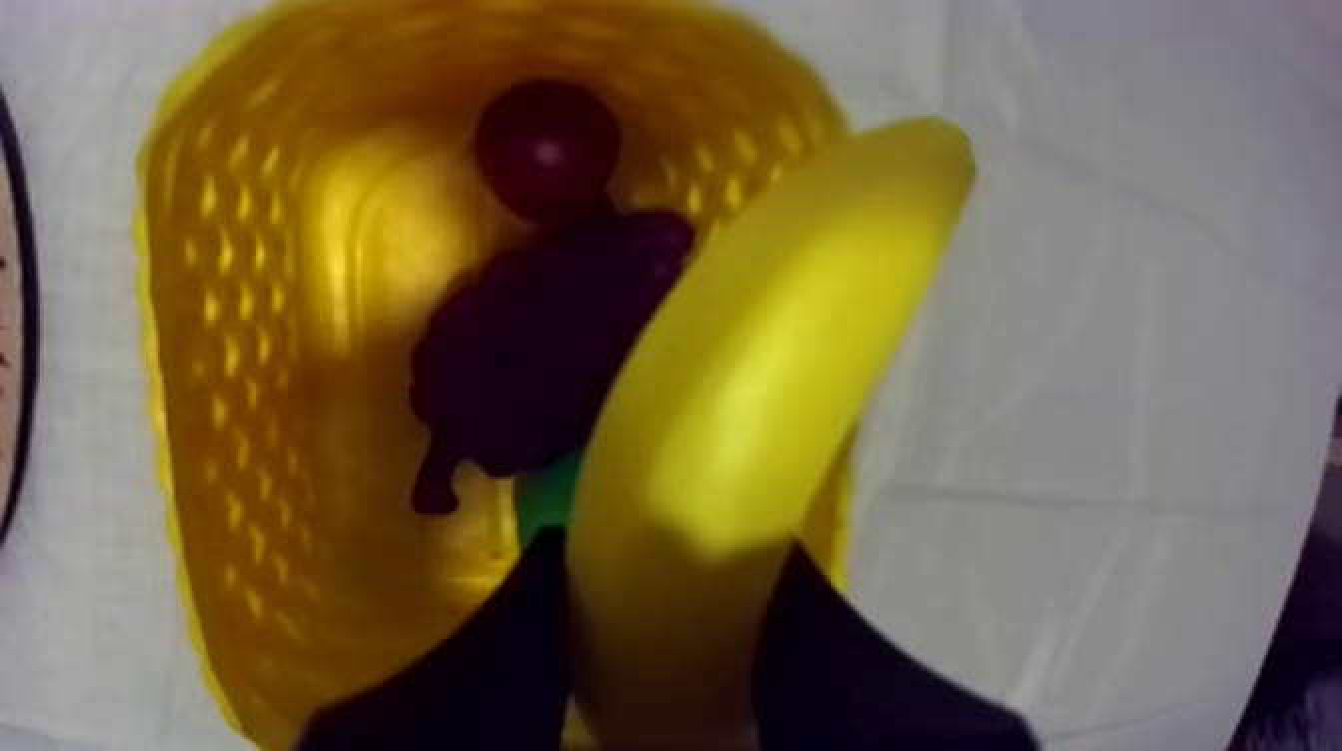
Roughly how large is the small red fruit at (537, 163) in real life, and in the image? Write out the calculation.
Real span: about 4.6 cm
Edge pixels: (513, 212), (576, 85)
Span in the image = sqrt((576 - 513)^2 + (212 - 85)^2) = 142 px
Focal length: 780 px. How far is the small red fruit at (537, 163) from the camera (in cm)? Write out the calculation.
Depth = focal length * real span / span in the image = 780 * 4.6 / 142 = 25.3 cm
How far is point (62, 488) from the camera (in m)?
0.23
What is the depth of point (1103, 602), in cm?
40.6
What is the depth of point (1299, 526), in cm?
48.9
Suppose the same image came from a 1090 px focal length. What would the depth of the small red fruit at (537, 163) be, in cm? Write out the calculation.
Depth = focal length * real span / span in the image = 1090 * 4.6 / 142 = 35.3 cm
